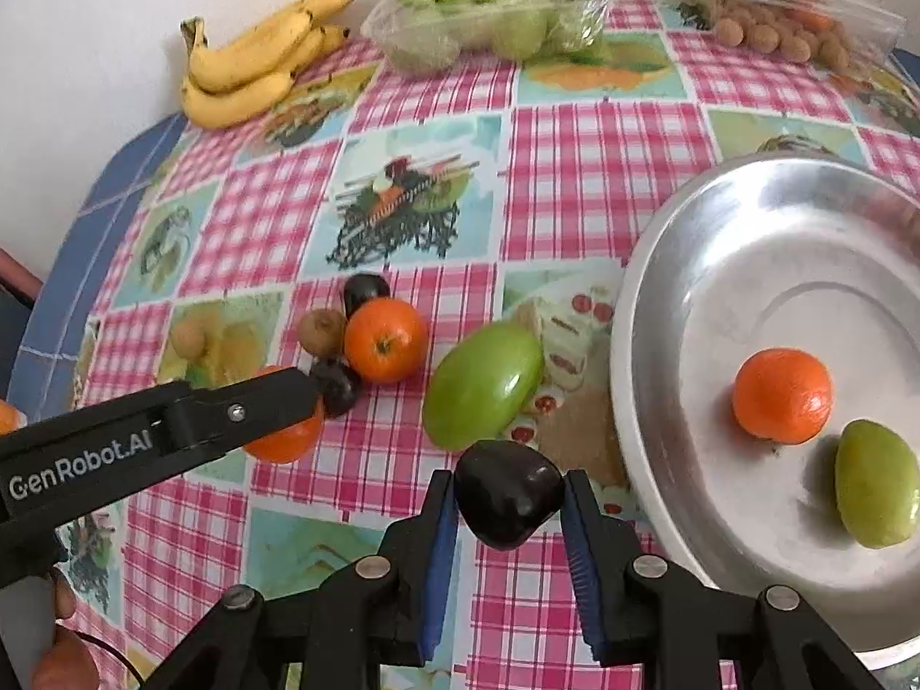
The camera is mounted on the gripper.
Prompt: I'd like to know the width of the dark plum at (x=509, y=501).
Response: ~2.7 centimetres

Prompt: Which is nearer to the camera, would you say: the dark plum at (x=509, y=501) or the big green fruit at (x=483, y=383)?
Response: the dark plum

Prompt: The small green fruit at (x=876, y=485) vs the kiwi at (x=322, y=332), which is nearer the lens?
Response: the small green fruit

